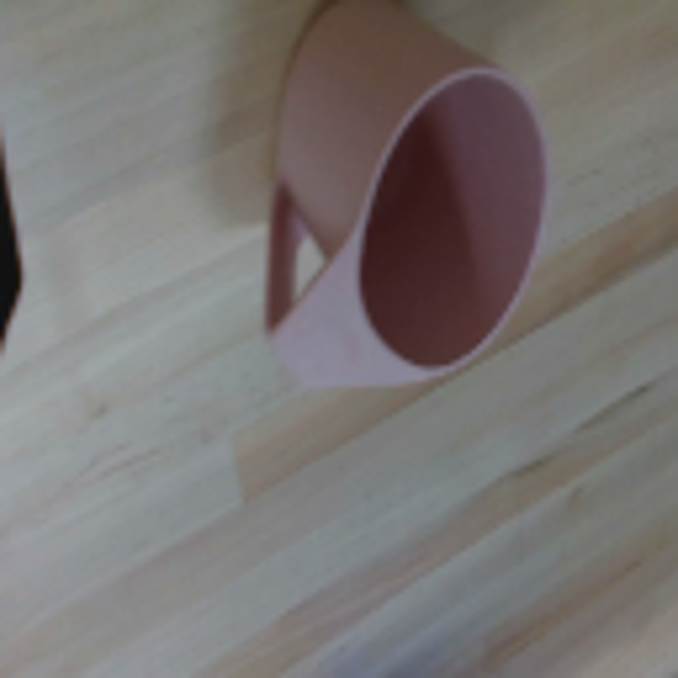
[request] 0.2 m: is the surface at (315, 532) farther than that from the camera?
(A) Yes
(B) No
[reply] A
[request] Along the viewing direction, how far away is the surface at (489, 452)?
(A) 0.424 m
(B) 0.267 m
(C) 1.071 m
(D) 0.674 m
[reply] A
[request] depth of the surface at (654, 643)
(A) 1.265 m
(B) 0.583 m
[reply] B
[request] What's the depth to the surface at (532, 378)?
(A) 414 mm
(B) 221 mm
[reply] A
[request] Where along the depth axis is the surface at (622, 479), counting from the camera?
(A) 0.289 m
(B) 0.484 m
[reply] B
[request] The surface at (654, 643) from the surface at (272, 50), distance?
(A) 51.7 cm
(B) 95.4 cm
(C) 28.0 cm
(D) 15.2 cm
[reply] A
